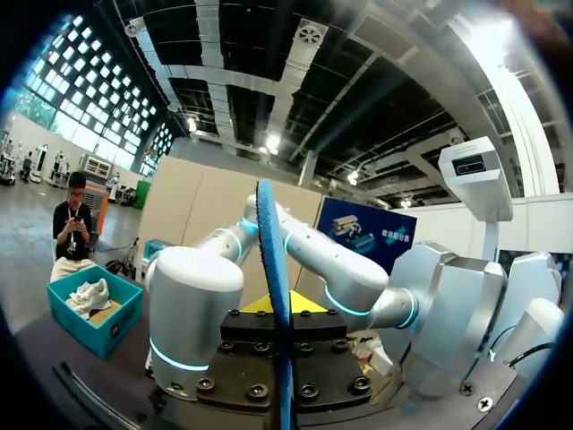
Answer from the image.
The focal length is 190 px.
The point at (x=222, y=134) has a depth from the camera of 7283 mm.
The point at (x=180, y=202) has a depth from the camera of 2234 mm.
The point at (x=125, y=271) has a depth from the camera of 1760 mm.
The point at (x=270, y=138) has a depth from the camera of 6831 mm.
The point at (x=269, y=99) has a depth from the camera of 5107 mm.
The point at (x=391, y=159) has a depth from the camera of 5477 mm.
